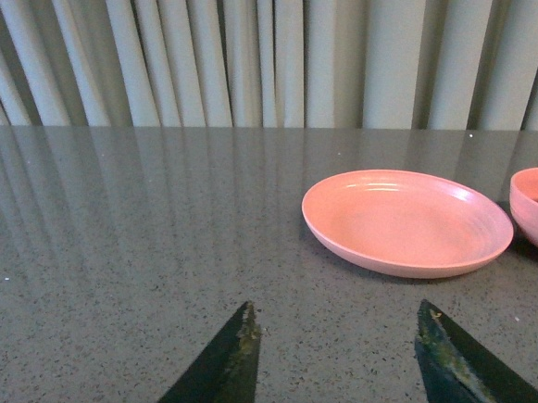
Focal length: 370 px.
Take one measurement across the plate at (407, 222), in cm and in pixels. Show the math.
Real size ≈ 18.4 cm
Edges: (301, 203), (509, 245)
Size in pixels = √((509 - 301)² + (245 - 203)²) = 212 px
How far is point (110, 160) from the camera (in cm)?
56.3
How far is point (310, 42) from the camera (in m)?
0.648
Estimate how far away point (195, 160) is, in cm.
56.0
